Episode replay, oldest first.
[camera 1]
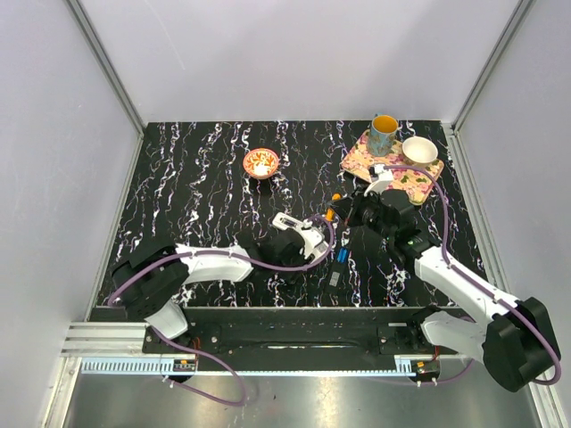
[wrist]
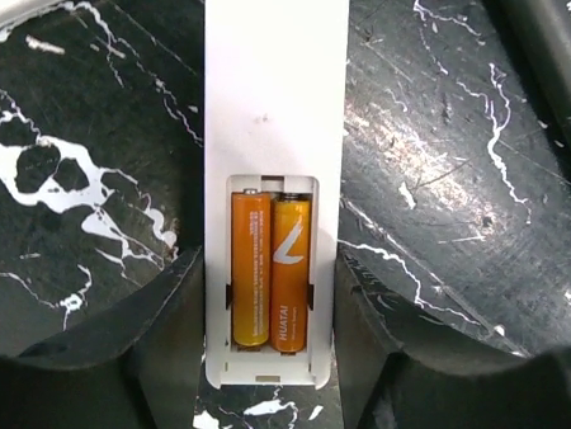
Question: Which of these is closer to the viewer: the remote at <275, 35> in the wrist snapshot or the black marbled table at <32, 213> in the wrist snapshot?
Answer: The remote.

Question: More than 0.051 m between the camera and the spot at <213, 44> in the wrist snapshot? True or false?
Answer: true

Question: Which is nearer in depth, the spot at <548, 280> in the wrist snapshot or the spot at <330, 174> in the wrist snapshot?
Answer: Going with the spot at <330, 174> in the wrist snapshot.

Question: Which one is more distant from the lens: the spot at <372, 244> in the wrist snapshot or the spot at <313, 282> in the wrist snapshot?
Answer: I'd go with the spot at <372, 244> in the wrist snapshot.

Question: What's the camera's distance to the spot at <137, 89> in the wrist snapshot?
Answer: Approximately 0.140 m.

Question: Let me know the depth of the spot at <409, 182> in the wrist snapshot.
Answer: About 0.149 m.

